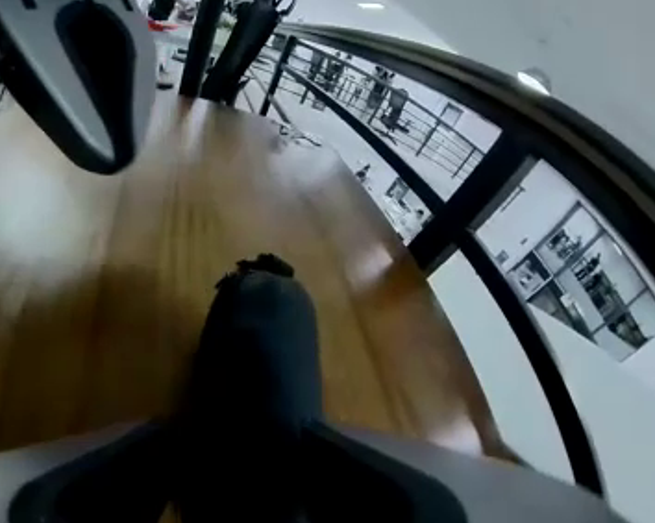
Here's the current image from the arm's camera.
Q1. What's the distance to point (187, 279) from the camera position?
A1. 7.2 inches or so.

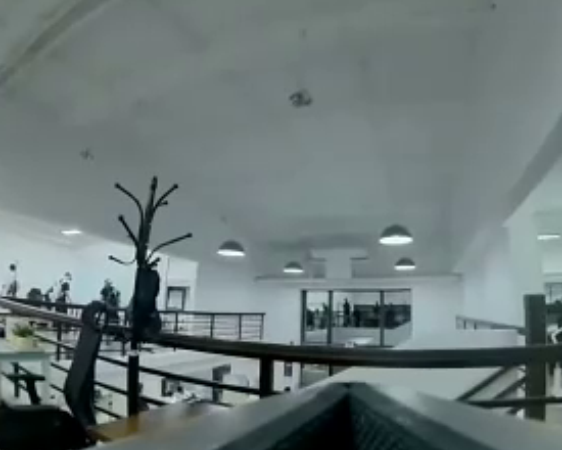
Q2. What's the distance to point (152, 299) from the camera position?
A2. 51.0 inches or so.

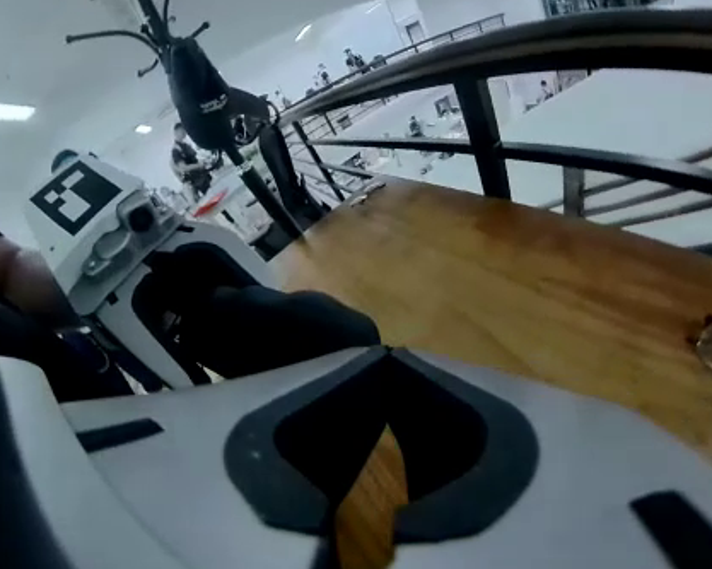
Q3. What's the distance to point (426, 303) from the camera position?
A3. 15.1 inches or so.

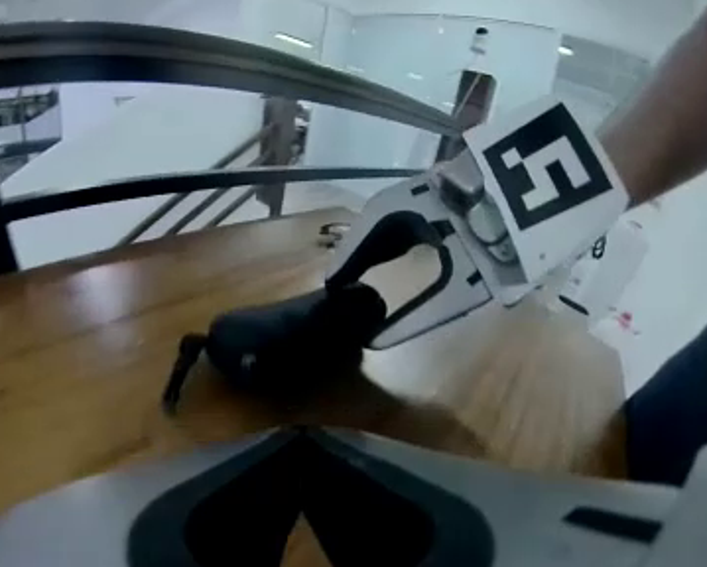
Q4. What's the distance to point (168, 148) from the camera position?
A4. 61.7 inches or so.

